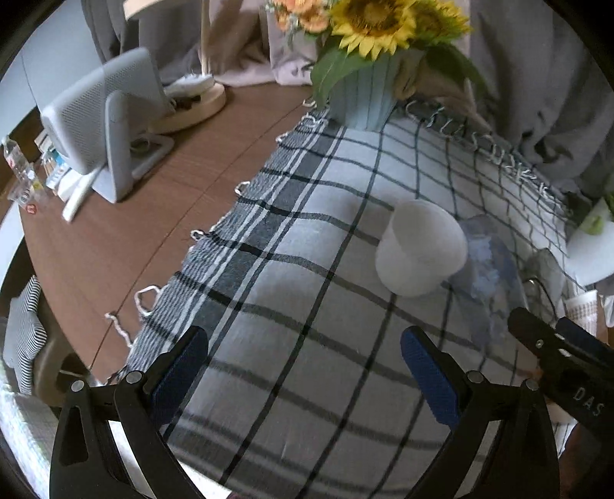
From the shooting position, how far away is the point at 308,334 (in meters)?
0.185

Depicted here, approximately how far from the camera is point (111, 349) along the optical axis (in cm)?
16.7

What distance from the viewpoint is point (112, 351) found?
0.166m

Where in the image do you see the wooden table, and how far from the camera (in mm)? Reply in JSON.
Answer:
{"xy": [115, 238], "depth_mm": 225}

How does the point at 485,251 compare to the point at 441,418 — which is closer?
the point at 441,418

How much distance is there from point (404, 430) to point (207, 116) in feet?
1.674

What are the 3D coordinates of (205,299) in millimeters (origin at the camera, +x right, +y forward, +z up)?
(-88, 194, -34)

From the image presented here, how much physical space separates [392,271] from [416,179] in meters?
0.175

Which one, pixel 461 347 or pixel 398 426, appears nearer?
pixel 398 426

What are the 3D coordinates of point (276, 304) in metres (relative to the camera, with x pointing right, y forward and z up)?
(-0.024, 0.196, -0.036)

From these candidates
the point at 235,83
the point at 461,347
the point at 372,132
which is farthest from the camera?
the point at 235,83

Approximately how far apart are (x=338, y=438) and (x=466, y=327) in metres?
0.160

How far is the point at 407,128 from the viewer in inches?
13.68

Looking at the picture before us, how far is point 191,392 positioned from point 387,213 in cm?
26.2

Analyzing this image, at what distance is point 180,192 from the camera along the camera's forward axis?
25.8cm

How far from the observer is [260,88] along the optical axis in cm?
41.2

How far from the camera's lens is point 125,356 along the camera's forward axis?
0.166 m

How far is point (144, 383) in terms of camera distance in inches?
2.37
